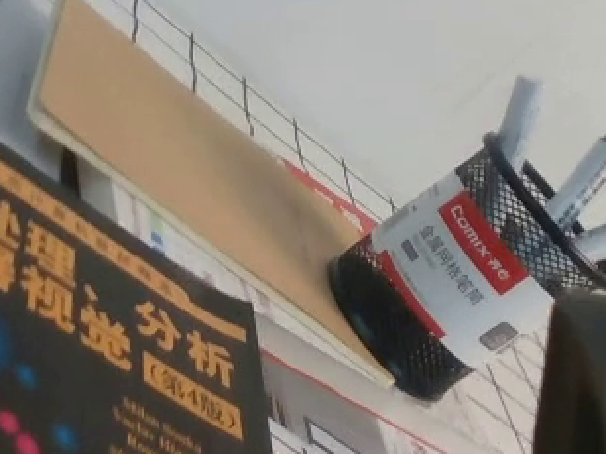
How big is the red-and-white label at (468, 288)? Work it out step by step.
Physical size ~ 7.4 cm
Edges: (407, 206), (509, 341)
Size in the image = sqrt((509 - 407)**2 + (341 - 206)**2) = 169 px
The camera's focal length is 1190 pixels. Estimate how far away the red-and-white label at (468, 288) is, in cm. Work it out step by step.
Depth = focal length * physical size / size in the image = 1190 * 7.4 / 169 = 52.1 cm
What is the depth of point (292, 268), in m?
0.54
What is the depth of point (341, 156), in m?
0.82
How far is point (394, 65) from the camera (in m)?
0.79
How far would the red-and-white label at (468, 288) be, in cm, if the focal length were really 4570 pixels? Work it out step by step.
Depth = focal length * physical size / size in the image = 4570 * 7.4 / 169 = 200.1 cm
